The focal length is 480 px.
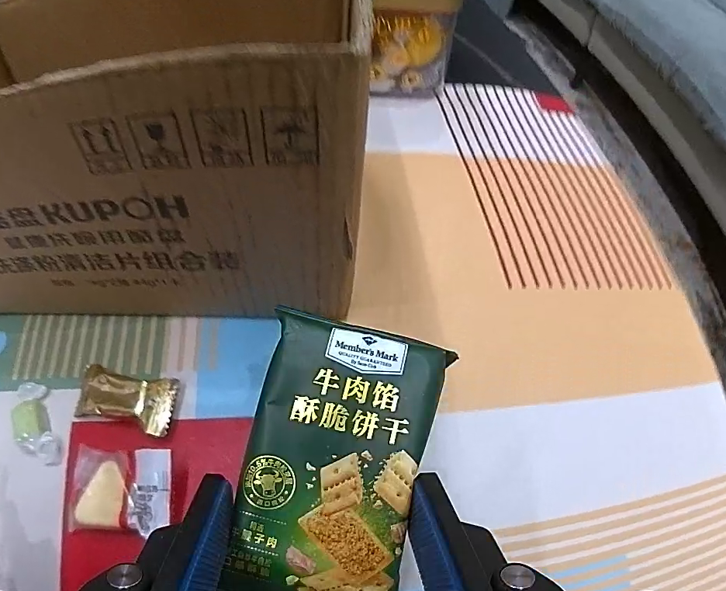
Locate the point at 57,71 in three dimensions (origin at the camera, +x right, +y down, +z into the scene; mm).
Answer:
(-193, -156, 243)

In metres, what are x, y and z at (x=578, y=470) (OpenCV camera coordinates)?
(0.109, 0.083, 0.209)

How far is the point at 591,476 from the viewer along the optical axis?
8.15 inches

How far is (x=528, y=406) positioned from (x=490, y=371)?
2.7 centimetres

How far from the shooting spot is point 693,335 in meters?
0.263

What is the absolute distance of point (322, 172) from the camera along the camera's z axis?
0.509 feet

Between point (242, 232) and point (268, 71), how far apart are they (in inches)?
2.92

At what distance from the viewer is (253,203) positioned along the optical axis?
16.7 centimetres

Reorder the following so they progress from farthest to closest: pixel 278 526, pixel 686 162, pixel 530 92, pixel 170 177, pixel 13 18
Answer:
pixel 686 162, pixel 530 92, pixel 13 18, pixel 170 177, pixel 278 526

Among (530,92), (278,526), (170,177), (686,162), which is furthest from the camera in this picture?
(686,162)

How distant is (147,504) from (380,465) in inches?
4.81

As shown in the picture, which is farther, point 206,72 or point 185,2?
point 185,2

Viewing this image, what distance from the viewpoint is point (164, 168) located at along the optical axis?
15.0cm

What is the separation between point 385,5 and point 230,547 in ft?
1.102

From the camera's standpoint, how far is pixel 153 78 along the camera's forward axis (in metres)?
0.119

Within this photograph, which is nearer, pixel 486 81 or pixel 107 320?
pixel 107 320

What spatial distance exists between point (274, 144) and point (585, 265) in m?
0.221

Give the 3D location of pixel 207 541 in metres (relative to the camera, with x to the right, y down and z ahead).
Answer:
(-0.030, 0.048, 0.081)

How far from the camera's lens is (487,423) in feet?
0.723

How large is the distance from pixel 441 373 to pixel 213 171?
0.099 m

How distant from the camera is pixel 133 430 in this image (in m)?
0.203

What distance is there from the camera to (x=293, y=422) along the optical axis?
117 mm

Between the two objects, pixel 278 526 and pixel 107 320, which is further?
pixel 107 320
